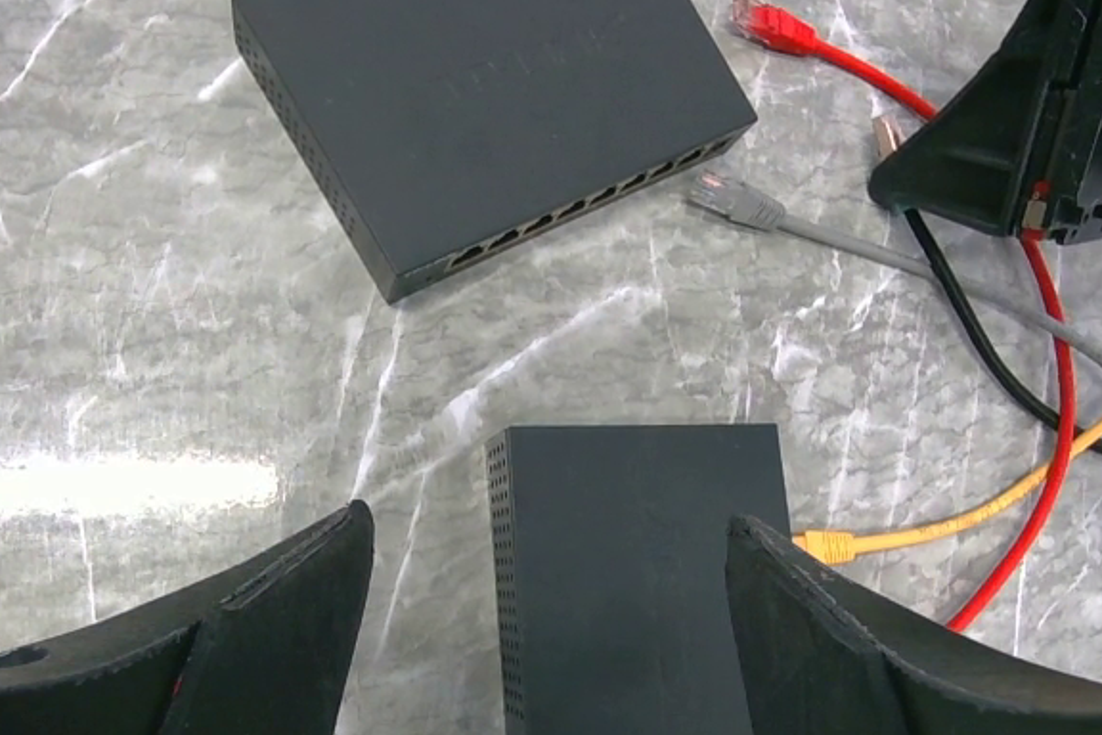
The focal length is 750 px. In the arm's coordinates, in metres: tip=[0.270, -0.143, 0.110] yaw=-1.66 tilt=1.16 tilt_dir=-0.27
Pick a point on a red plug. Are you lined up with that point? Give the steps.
Red plug: pixel (773, 25)
Going straight down, the gripper lands at: (442, 565)
Gap right in the image ~ 0.123 m
Gap up in the image ~ 0.229 m
Image right, in the arm's axes = (cos(yaw), sin(yaw)) = (cos(-1.66), sin(-1.66)) = (-0.089, -0.996)
Image up, in the arm's axes = (-sin(yaw), cos(yaw)) = (0.996, -0.089)
Move = gap right * image right + gap up * image up = 0.123 * (-0.089, -0.996) + 0.229 * (0.996, -0.089) = (0.217, -0.143) m
New position = tip + move = (0.270, -0.143) + (0.217, -0.143) = (0.487, -0.286) m
Length of the move = sqrt(0.217**2 + (-0.143)**2) = 0.260 m
Lined up (within 0.02 m)? 0.260 >= 0.02, so no
